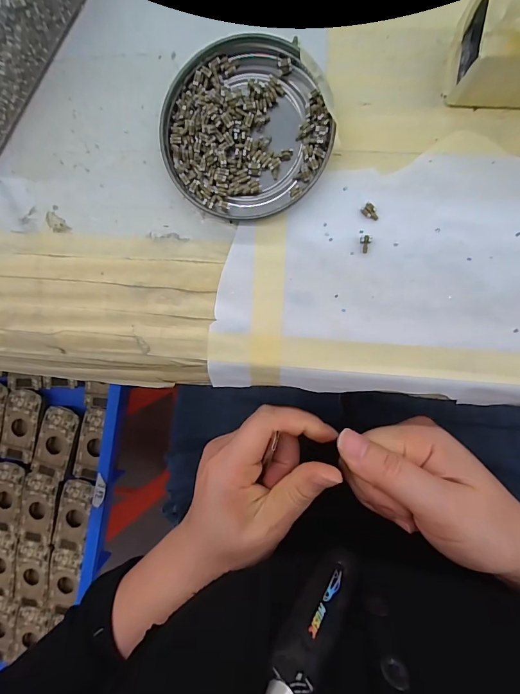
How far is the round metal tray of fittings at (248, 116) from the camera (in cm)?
17.3
